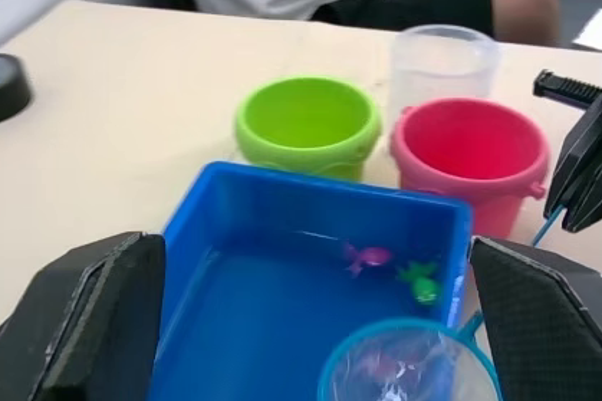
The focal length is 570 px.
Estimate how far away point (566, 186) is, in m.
0.271
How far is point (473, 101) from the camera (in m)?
0.437
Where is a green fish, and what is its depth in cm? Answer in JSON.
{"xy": [425, 289], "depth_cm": 38.0}
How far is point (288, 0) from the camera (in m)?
0.966
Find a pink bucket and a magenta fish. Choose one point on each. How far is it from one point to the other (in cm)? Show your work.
Pink bucket: at (438, 148), depth: about 45.2 cm
Magenta fish: at (371, 256), depth: about 41.1 cm
Difference in the image plane: about 10.3 cm
Depth difference = 45.2 - 41.1 = 4.1 cm
Straight-line distance = sqrt(difference in the image plane^2 + depth difference^2) = sqrt(10.3^2 + 4.1^2) = 11.1 cm
